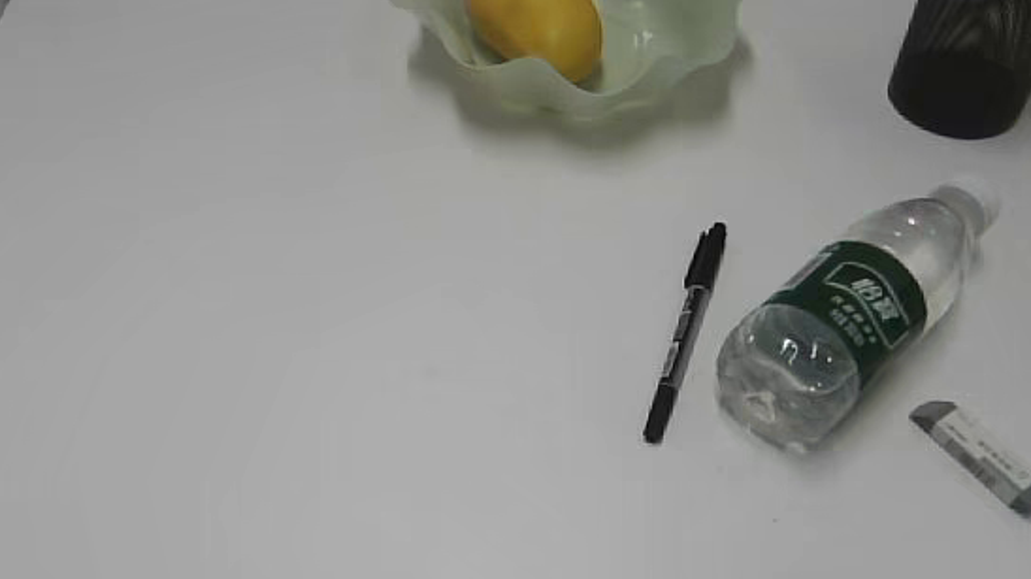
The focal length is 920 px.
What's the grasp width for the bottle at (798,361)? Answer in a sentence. The width of the bottle at (798,361) is 5 cm.
